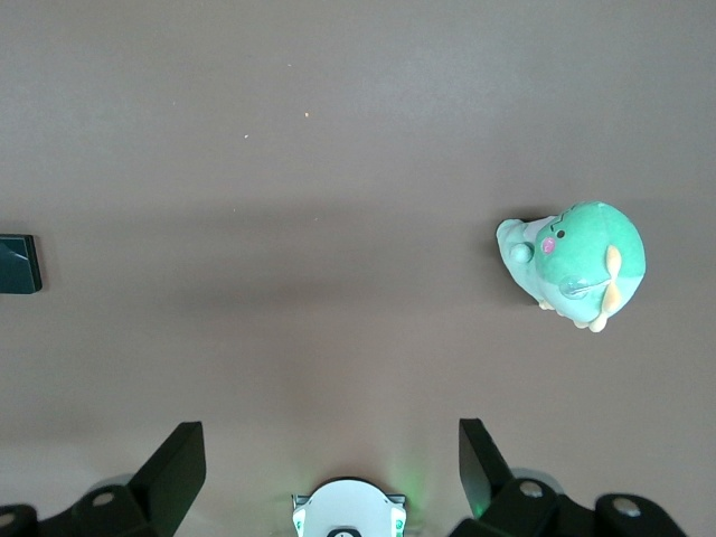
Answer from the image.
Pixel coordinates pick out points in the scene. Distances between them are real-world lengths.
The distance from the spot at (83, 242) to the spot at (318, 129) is 365 millimeters.
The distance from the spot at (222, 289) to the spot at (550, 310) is 470 millimeters.
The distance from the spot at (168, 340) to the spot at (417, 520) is 510 millimeters.
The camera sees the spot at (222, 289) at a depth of 617 millimeters.
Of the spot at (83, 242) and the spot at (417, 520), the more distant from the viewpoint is the spot at (417, 520).
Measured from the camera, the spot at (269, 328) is 633 millimeters away.
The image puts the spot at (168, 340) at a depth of 642 millimeters.
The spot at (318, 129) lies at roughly 551 millimeters from the camera.
